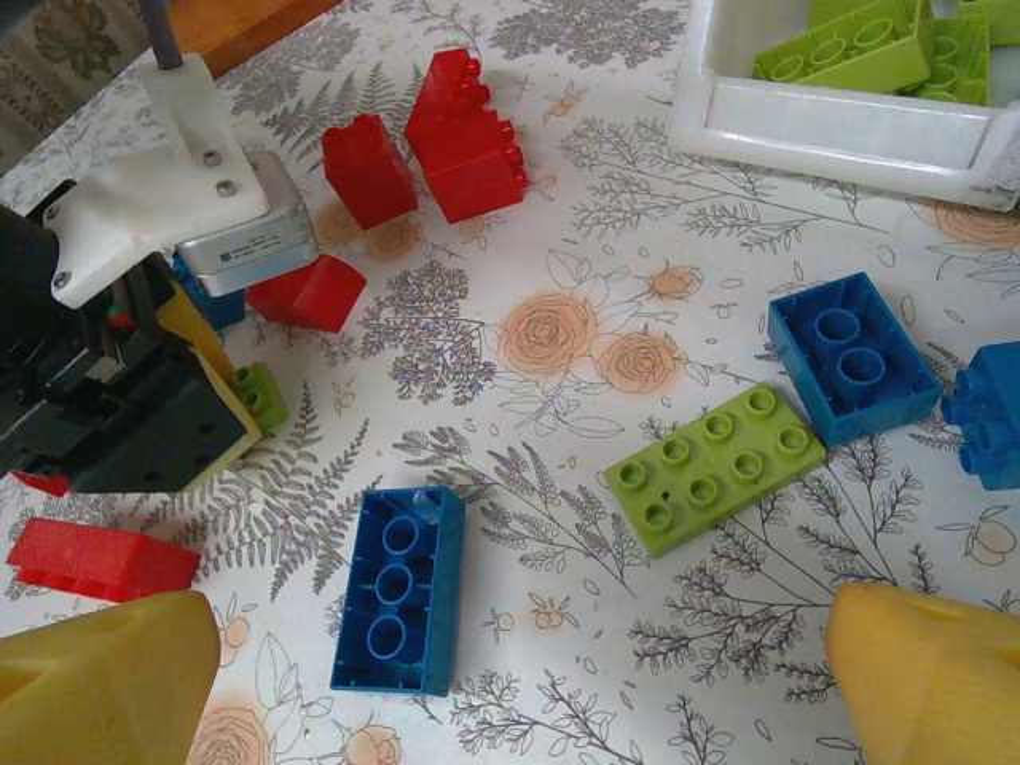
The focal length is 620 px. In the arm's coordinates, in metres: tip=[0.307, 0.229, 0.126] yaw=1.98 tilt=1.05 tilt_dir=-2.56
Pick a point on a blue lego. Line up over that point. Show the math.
Blue lego: pixel (863, 378)
Going straight down, the gripper lands at: (629, 699)
Error right in the image ≈ 0.086 m
Error up in the image ≈ 0.086 m
Image right, in the arm's axes = (cos(yaw), sin(yaw)) = (cos(1.98), sin(1.98)) = (-0.398, 0.917)
Image up, in the arm's axes = (-sin(yaw), cos(yaw)) = (-0.917, -0.398)
Move = error right × image right + error up × image up = 0.086 × (-0.398, 0.917) + 0.086 × (-0.917, -0.398) = (-0.113, 0.045) m
New position = tip + move = (0.307, 0.229) + (-0.113, 0.045) = (0.194, 0.274) m
Length of the move = √((-0.113)² + 0.045²) = 0.122 m
Already lined up (within 0.02 m)? 0.122 ≥ 0.02, so no
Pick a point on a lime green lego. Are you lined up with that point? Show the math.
Lime green lego: pixel (749, 447)
Going straight down, the gripper lands at: (629, 699)
Error right in the image ≈ 0.049 m
Error up in the image ≈ 0.069 m
Image right, in the arm's axes = (cos(yaw), sin(yaw)) = (cos(1.98), sin(1.98)) = (-0.398, 0.917)
Image up, in the arm's axes = (-sin(yaw), cos(yaw)) = (-0.917, -0.398)
Move = error right × image right + error up × image up = 0.049 × (-0.398, 0.917) + 0.069 × (-0.917, -0.398) = (-0.083, 0.017) m
New position = tip + move = (0.307, 0.229) + (-0.083, 0.017) = (0.224, 0.246) m
Length of the move = √((-0.083)² + 0.017²) = 0.085 m
Lined up (within 0.02 m)? 0.085 ≥ 0.02, so no
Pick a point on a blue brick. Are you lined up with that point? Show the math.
Blue brick: pixel (982, 405)
Going straight down, the gripper lands at: (629, 699)
Error right in the image ≈ 0.110 m
Error up in the image ≈ 0.065 m
Image right, in the arm's axes = (cos(yaw), sin(yaw)) = (cos(1.98), sin(1.98)) = (-0.398, 0.917)
Image up, in the arm's axes = (-sin(yaw), cos(yaw)) = (-0.917, -0.398)
Move = error right × image right + error up × image up = 0.110 × (-0.398, 0.917) + 0.065 × (-0.917, -0.398) = (-0.103, 0.075) m
New position = tip + move = (0.307, 0.229) + (-0.103, 0.075) = (0.204, 0.304) m
Length of the move = √((-0.103)² + 0.075²) = 0.127 m
Lined up (within 0.02 m)? 0.127 ≥ 0.02, so no
